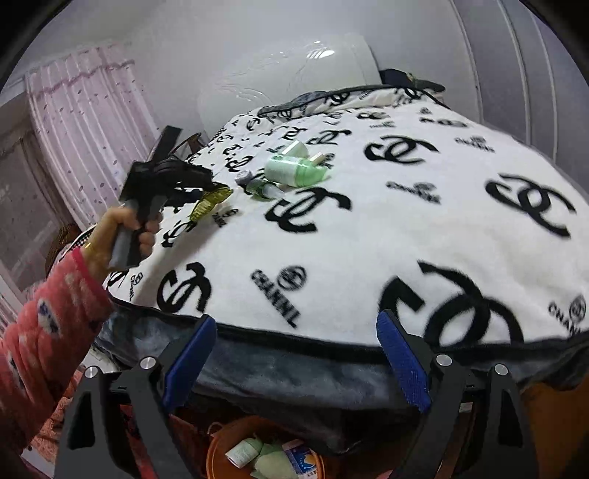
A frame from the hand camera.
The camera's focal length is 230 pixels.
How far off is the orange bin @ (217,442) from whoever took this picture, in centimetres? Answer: 32.7 centimetres
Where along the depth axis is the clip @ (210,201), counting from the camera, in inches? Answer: 13.6 inches
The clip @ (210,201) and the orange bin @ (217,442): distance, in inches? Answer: 18.7 inches
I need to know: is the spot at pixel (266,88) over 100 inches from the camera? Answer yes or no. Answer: No
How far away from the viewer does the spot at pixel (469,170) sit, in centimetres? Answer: 20.1 centimetres
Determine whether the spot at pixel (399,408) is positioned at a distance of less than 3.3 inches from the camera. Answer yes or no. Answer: No
